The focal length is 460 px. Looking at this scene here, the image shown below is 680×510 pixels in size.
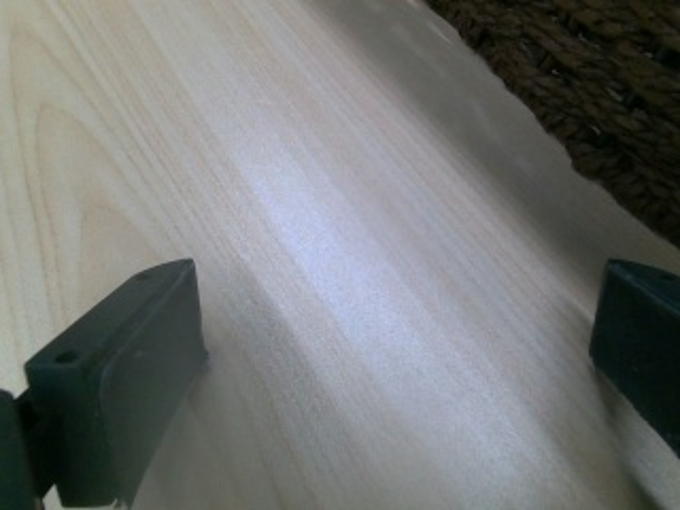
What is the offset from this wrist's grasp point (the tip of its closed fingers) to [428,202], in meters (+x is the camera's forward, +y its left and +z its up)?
(0.004, -0.010, 0.020)

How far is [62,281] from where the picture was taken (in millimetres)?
110

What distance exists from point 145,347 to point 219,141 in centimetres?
7.4

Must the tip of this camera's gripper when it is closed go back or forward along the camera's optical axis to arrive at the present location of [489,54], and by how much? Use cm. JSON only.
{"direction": "forward", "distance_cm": 2.3}

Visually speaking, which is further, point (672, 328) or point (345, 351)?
point (345, 351)

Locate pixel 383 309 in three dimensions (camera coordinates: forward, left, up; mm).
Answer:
(104, -10, -12)

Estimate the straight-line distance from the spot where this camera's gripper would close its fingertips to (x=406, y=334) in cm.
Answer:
1.6

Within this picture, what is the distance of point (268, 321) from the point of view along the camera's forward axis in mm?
103

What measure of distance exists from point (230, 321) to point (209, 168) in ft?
0.14

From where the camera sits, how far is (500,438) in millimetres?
90

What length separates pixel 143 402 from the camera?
7.0 centimetres

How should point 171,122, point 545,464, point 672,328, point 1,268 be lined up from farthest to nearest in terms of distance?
point 171,122
point 1,268
point 545,464
point 672,328

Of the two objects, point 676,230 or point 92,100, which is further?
point 92,100

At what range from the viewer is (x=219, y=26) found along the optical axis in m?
0.15

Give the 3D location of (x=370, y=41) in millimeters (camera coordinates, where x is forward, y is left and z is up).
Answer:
(147, -10, 68)

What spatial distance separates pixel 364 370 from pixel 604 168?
0.08m

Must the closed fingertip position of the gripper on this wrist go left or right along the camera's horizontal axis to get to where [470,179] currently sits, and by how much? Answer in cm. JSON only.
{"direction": "right", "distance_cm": 2.1}

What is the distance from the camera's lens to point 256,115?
13.3 cm

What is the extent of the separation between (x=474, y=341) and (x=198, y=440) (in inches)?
2.38

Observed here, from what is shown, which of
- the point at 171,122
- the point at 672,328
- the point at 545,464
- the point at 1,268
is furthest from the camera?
the point at 171,122

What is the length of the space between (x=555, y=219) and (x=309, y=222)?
0.06 meters

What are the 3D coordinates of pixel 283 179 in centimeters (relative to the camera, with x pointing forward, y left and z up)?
(12.2, 1.5, 2.0)

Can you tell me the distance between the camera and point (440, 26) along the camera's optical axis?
149mm

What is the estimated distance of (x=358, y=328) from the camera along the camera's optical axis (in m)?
0.10

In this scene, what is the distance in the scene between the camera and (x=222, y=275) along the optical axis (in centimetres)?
10.9

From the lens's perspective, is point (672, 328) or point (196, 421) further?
point (196, 421)

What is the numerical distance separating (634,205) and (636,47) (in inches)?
1.41
